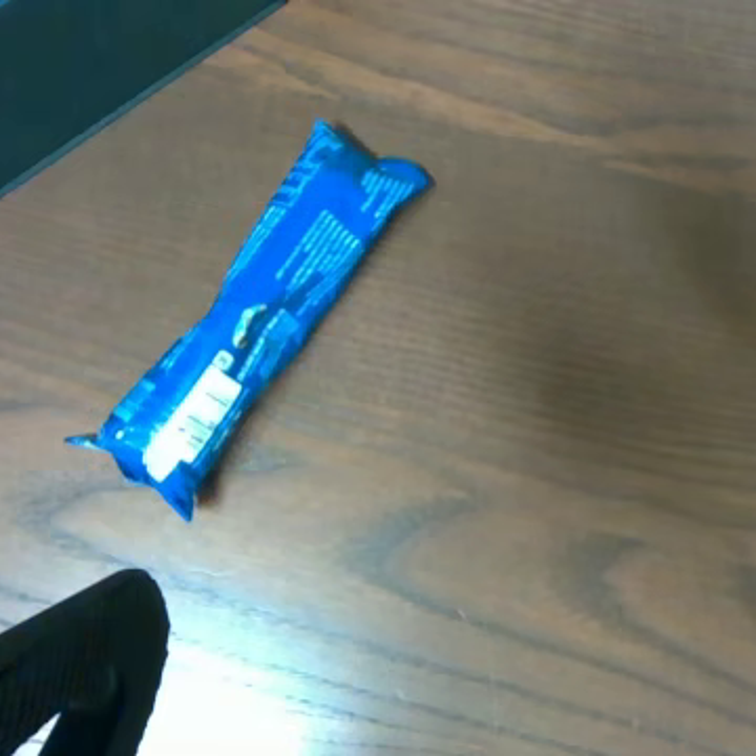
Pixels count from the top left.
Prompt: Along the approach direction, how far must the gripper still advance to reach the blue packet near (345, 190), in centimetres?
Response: 22.5 cm

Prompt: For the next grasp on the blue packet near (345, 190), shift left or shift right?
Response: left

